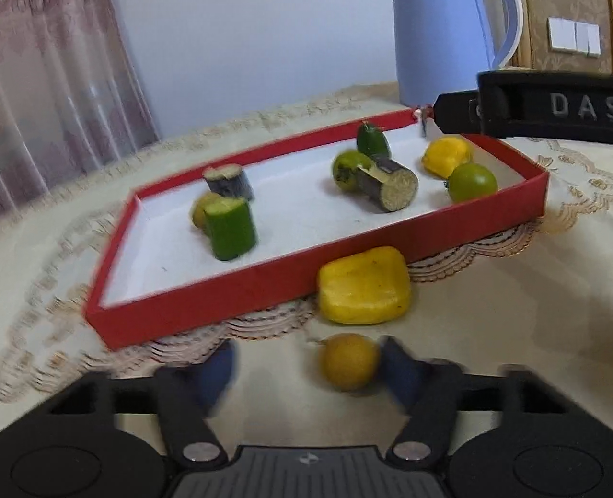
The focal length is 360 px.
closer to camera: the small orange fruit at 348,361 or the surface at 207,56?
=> The small orange fruit at 348,361.
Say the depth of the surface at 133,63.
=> 109.3 cm.
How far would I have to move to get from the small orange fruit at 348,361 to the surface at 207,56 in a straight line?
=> 122.6 cm.
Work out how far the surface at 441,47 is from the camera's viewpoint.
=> 40.7 cm.
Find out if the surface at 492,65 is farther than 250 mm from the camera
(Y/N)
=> Y.
